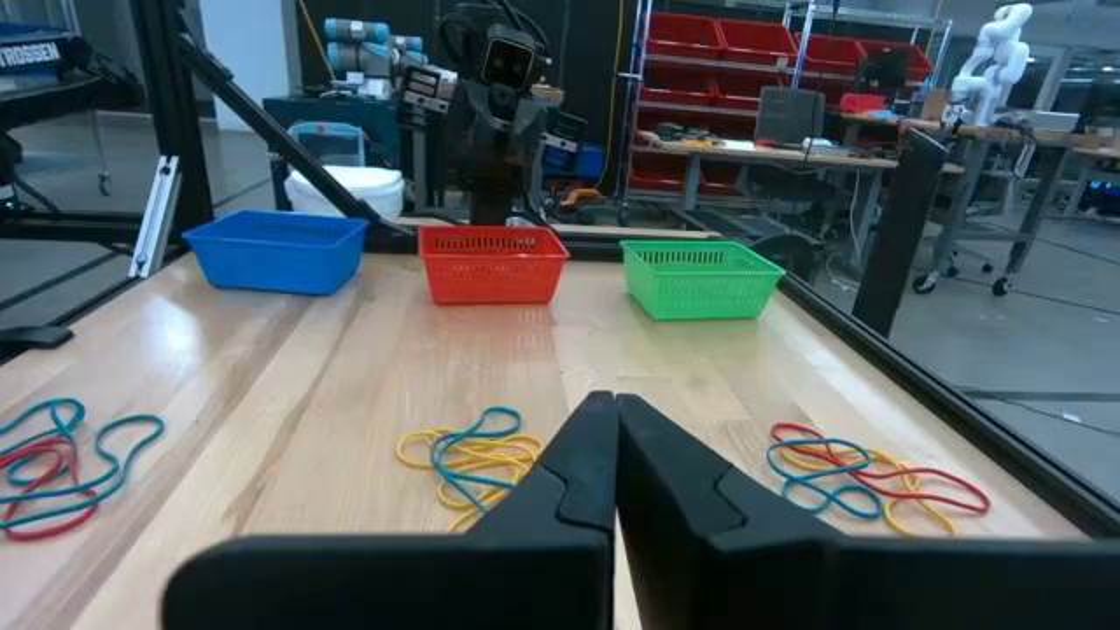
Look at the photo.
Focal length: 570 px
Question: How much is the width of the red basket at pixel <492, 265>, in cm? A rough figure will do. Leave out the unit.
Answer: 14

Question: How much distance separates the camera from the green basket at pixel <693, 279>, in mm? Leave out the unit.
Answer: 567

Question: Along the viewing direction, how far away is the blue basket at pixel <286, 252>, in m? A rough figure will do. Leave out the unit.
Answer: 0.55

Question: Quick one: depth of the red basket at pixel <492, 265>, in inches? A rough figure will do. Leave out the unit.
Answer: 22

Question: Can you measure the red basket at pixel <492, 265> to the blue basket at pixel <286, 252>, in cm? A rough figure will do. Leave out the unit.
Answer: 20

